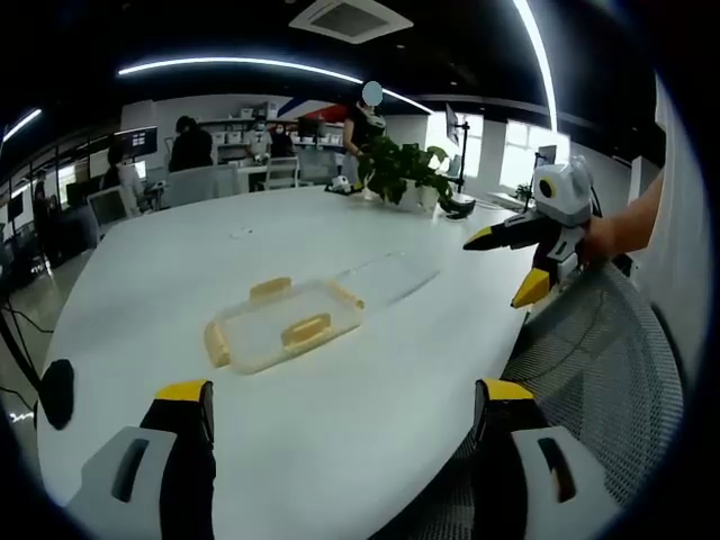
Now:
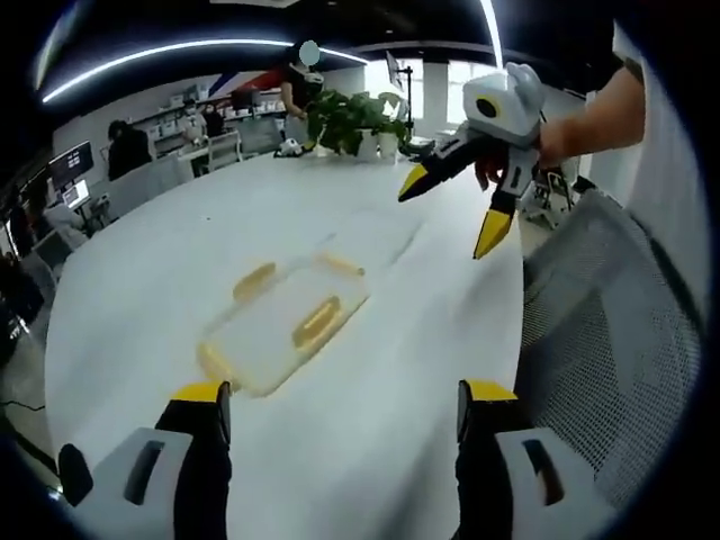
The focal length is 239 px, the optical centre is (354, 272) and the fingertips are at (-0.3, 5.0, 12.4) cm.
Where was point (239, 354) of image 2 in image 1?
[236, 340]
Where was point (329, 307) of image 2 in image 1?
[318, 321]
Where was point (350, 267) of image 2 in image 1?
[352, 298]
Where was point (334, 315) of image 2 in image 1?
[324, 329]
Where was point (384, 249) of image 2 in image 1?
[391, 289]
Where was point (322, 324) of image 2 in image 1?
[311, 332]
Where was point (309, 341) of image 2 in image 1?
[297, 343]
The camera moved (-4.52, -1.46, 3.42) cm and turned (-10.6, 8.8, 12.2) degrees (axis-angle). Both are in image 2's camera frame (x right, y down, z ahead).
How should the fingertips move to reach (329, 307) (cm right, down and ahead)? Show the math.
In image 1: (318, 321)
Lens distortion: small
Corrected for the turn = (318, 321) rotated by (10.6, -8.8, -12.2) degrees = (288, 288)
Shift in x = 288 - 329 = -41 px
Pixels from centre = 288 - 354 = -66 px
Depth = (focal length × move right - pixels from centre × move ahead) / shift = (239 × (-4.52) - (-66) × 3.42) / (-41) = (-1080.28 - (-225.72)) / (-41) = -854.56 / (-41) = 20.8 cm
Right of the camera = (x - centre x) × depth / focal length = (329 - 354) × 20.8 / 239 = -2.2 cm
Down from the camera = (y - centre y) × depth / focal length = (307 - 272) × 20.8 / 239 = 3.0 cm
Offset = (right, down, depth) - fingertips = (-2.2, 3.0, 20.8) - (-0.3, 5.0, 12.4) = (-1.9, -2.0, 8.4) cm
Between the fingers? no
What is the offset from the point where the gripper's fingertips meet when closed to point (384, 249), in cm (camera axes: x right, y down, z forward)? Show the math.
In image 1: (391, 289)
Lens distortion: small
Corrected for the turn = (391, 289) rotated by (10.6, -8.8, -12.2) degrees = (352, 241)
Shift in x = 352 - 384 = -32 px
Pixels from centre = 352 - 354 = -2 px
Depth = (focal length × move right - pixels from centre × move ahead) / shift = (239 × (-4.52) - (-2) × 3.42) / (-32) = (-1080.28 - (-6.84)) / (-32) = -1073.44 / (-32) = 33.5 cm
Right of the camera = (x - centre x) × depth / focal length = (384 - 354) × 33.5 / 239 = 4.2 cm
Down from the camera = (y - centre y) × depth / focal length = (249 - 272) × 33.5 / 239 = -3.2 cm
Offset = (right, down, depth) - fingertips = (4.2, -3.2, 33.5) - (-0.3, 5.0, 12.4) = (4.5, -8.2, 21.1) cm
Between the fingers? no
